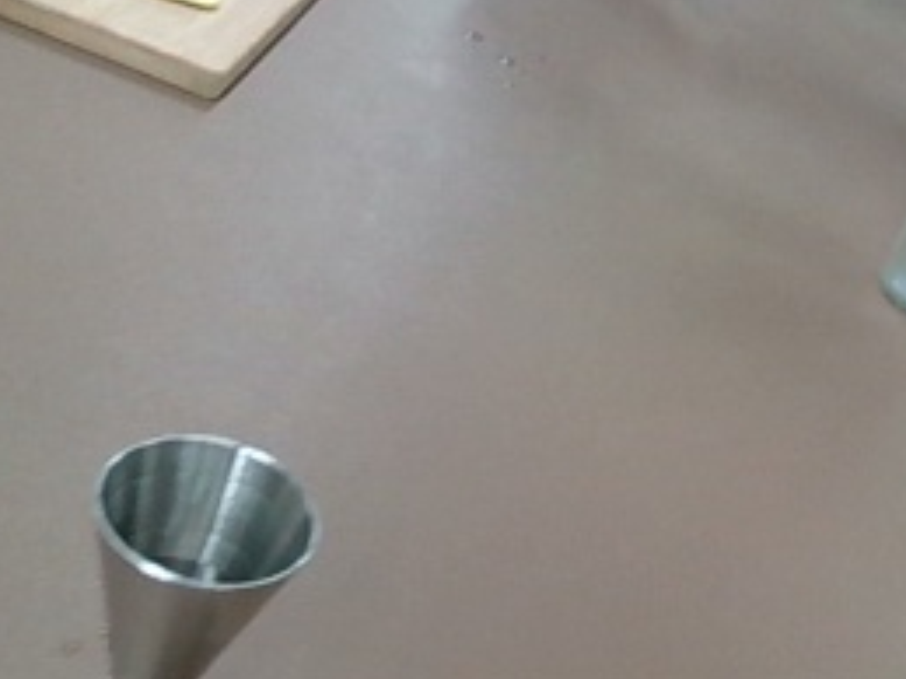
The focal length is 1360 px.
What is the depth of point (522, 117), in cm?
88.1
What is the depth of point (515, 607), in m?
0.484
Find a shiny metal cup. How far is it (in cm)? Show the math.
Position in the image: (201, 516)
Edge pixels: (108, 622), (261, 453)
Size in the image = sqrt((261 - 108)**2 + (622 - 453)**2) = 228 px
True size ~ 4.9 cm
Depth = focal length * true size / size in the image = 1360 * 4.9 / 228 = 29.2 cm
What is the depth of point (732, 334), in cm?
73.8
